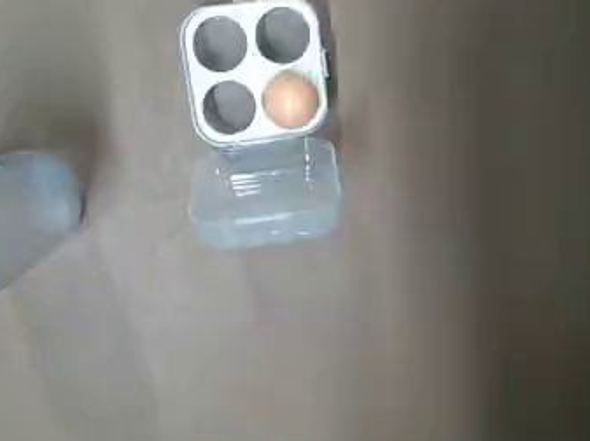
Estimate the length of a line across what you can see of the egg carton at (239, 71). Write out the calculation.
Real size ≈ 10.5 cm
Edges: (186, 79), (327, 60)
Size in pixels = sqrt((327 - 186)^2 + (79 - 60)^2) = 142 px
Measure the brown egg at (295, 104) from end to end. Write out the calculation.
Real size ≈ 4.0 cm
Edges: (271, 80), (310, 120)
Size in pixels = sqrt((310 - 271)^2 + (120 - 80)^2) = 56 px
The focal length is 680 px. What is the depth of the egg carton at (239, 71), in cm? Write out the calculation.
Distance = focal length * real size / size in pixels = 680 * 10.5 / 142 = 50.3 cm
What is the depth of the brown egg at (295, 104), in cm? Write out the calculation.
Distance = focal length * real size / size in pixels = 680 * 4.0 / 56 = 48.6 cm
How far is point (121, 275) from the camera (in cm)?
57.7
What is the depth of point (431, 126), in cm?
53.9
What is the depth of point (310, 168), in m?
0.494
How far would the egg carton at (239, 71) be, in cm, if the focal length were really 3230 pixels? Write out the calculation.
Distance = focal length * real size / size in pixels = 3230 * 10.5 / 142 = 238.8 cm
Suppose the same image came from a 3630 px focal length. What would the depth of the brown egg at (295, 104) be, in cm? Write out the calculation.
Distance = focal length * real size / size in pixels = 3630 * 4.0 / 56 = 259.3 cm
